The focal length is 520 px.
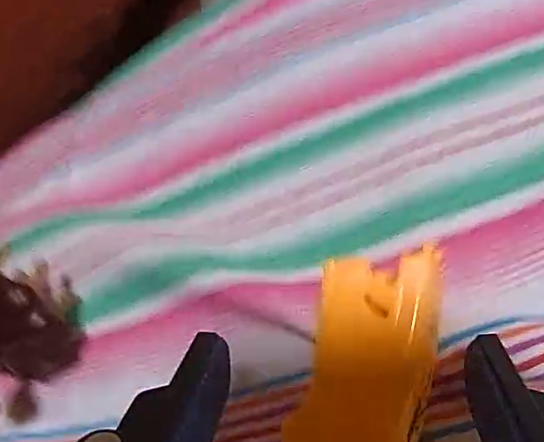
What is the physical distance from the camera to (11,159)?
0.322m

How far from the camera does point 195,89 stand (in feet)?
0.847

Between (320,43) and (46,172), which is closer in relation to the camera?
(320,43)

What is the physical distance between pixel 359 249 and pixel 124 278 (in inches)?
3.76

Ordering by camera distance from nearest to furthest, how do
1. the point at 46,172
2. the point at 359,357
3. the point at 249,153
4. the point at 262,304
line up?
the point at 359,357, the point at 262,304, the point at 249,153, the point at 46,172

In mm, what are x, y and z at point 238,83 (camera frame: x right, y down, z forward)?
(-17, -66, 244)

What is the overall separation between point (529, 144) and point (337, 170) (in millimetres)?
70

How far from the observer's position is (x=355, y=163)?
0.188 m

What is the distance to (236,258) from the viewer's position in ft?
0.618

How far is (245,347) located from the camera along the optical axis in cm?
17.1

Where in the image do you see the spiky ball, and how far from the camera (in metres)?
(7, 318), 0.176 metres

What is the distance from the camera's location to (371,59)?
21.1 centimetres

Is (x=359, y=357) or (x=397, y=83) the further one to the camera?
(x=397, y=83)

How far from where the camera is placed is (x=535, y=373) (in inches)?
4.56

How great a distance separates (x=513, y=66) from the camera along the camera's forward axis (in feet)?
0.580

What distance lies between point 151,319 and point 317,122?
0.335 ft

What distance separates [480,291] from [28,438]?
0.191m

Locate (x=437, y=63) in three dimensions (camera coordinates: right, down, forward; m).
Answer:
(0.065, -0.063, 0.194)
